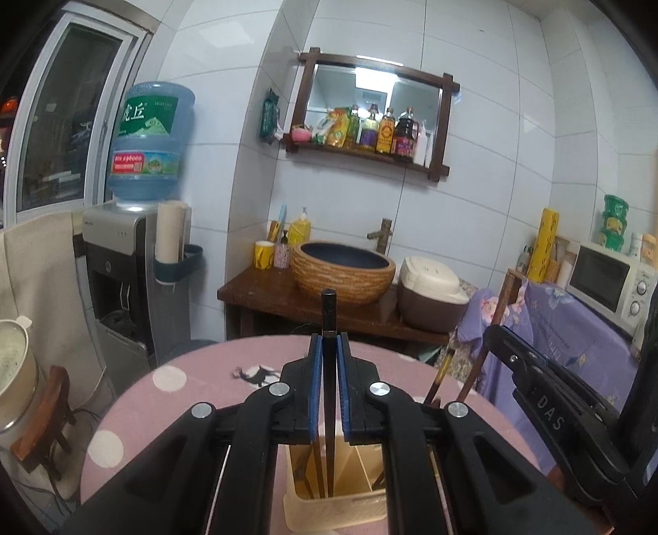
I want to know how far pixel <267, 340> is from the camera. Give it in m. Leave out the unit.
0.581
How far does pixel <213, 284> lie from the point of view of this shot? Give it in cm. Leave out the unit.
85.5
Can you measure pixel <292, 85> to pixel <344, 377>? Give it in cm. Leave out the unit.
128.2
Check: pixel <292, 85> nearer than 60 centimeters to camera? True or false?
False.
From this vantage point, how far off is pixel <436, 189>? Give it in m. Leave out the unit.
1.052
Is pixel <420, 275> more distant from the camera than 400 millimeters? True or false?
True.
